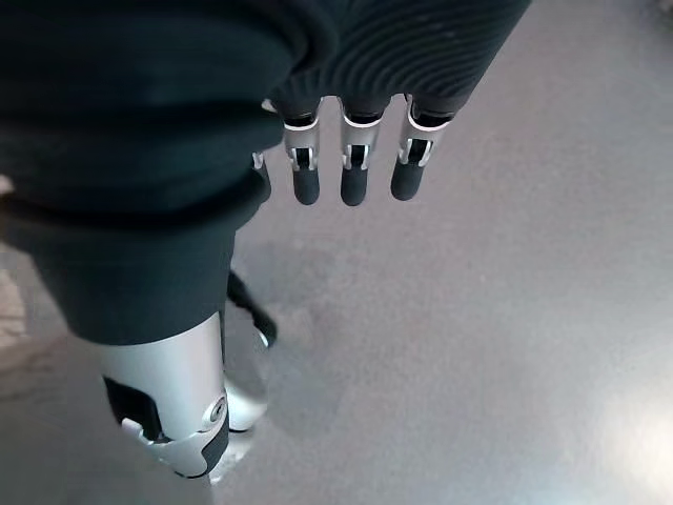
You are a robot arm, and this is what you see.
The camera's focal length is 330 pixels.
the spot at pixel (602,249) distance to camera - 54.5 centimeters
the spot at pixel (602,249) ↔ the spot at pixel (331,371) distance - 48.4 centimeters
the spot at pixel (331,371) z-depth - 50.0 centimeters
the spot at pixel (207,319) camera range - 8.2 centimeters
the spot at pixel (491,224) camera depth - 54.0 centimeters
